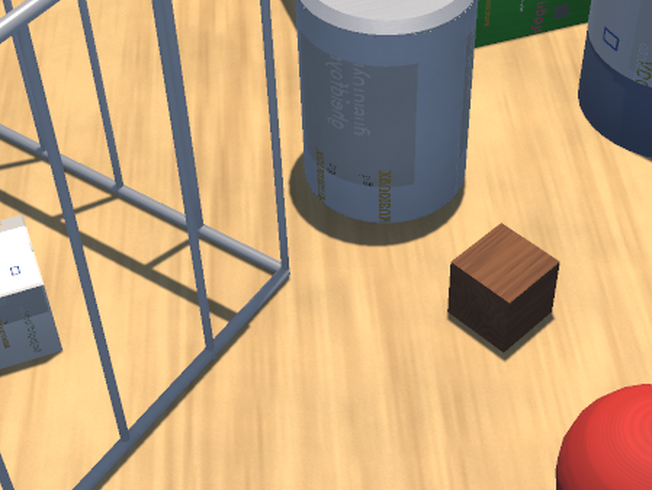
what is distance between the can located at <385, 70> and the cube located at <503, 287>
Answer in a sentence.

The distance is about 0.096 m.

How far back from the lens is the can located at <385, 70>? Tell me briefly.

Estimated at 0.479 m.

What's the range from the camera to the point at <47, 143>? Tell me briefly.

0.355 m from the camera.

If I'm looking through this camera, how far away is the cube located at <503, 287>? Tell me briefly.

Maybe 0.478 m.

closer to camera: the point at <411, 95> or the point at <48, 50>? Answer in a sentence.

The point at <411, 95> is nearer.

Estimate the real-world distance between the point at <411, 95> and the point at <42, 316>. Tell me briefly.

roughly 0.169 m

So is the point at <553, 246> further from the camera than 1 m, would you say? Write 1 for yes and 0 for no.

0

What's the z-distance of the point at <42, 316> from the camera? Answer in a sentence.

The point at <42, 316> sits about 0.484 m away.

